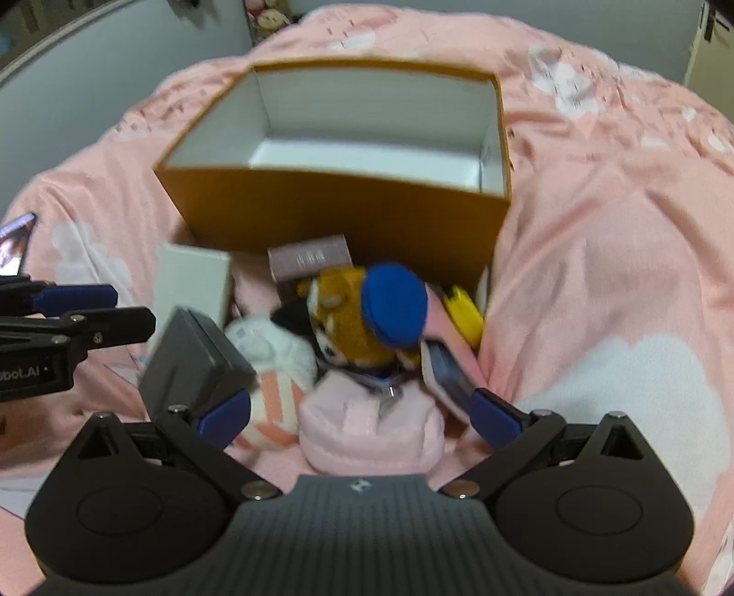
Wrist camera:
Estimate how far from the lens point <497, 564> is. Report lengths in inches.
1.4 in
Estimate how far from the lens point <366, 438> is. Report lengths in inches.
6.8 in
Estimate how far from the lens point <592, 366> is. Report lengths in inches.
5.4 in
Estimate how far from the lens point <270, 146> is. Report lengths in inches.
16.8 in
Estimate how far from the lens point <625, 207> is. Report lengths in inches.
7.7 in
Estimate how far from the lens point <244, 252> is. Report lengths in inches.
13.0 in
